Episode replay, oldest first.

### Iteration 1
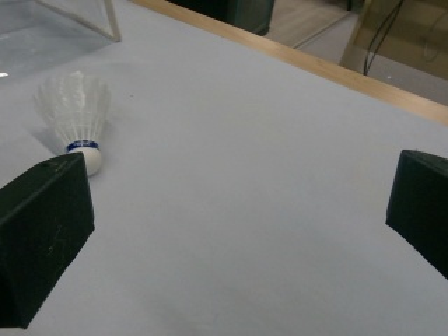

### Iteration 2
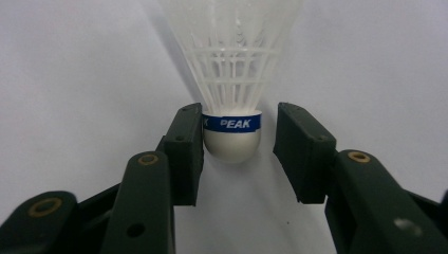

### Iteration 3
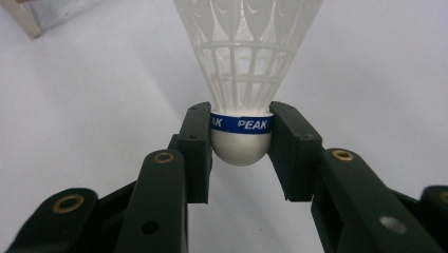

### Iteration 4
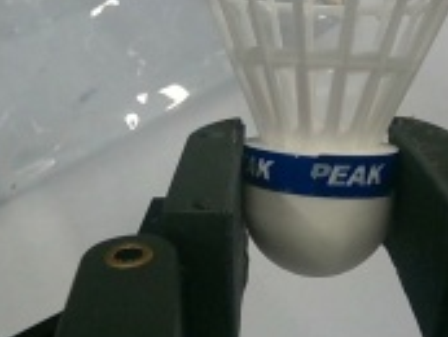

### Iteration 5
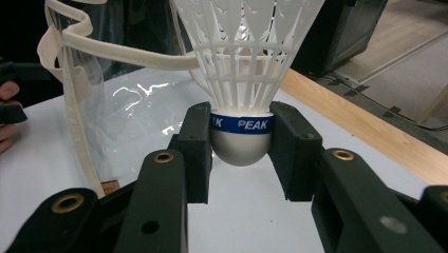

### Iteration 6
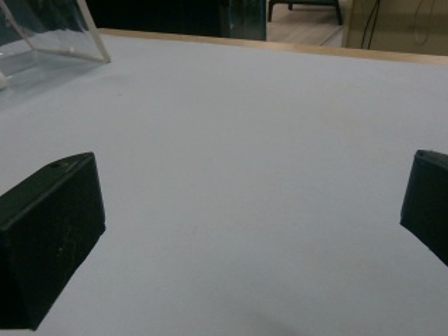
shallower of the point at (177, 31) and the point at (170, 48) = point at (170, 48)
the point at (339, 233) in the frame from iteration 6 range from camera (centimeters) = 17.9
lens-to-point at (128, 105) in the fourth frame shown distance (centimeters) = 31.7
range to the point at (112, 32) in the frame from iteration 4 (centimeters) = 35.1
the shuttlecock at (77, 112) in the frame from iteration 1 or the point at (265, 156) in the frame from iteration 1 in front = shuttlecock at (77, 112) in the frame from iteration 1
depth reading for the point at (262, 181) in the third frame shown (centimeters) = 15.8
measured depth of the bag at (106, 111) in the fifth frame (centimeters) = 41.4
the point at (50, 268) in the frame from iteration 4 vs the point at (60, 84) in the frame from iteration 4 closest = point at (50, 268) in the frame from iteration 4
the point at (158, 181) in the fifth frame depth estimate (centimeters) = 6.2
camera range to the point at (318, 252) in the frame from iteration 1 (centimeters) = 22.2
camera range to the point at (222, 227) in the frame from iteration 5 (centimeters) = 27.3
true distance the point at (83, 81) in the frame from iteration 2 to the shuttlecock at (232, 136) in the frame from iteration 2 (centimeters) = 8.9
